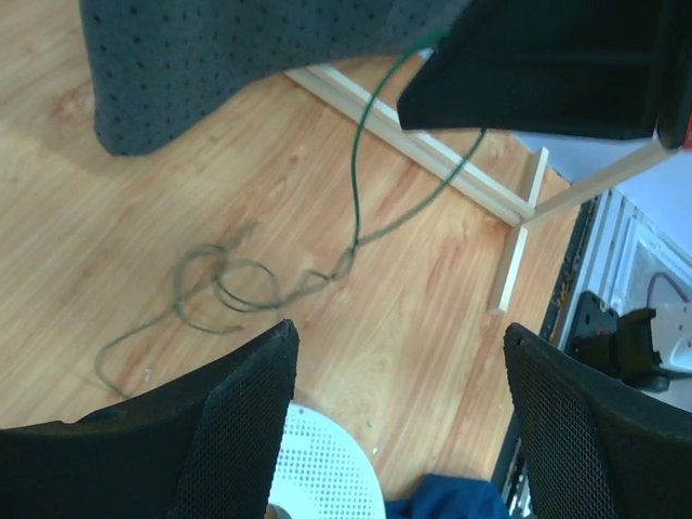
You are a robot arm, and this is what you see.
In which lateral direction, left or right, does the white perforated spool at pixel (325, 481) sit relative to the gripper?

left

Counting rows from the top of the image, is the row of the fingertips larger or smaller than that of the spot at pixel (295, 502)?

smaller

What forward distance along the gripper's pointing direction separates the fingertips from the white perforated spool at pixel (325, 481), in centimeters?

approx. 2.0 cm

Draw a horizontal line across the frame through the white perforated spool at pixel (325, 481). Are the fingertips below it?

no

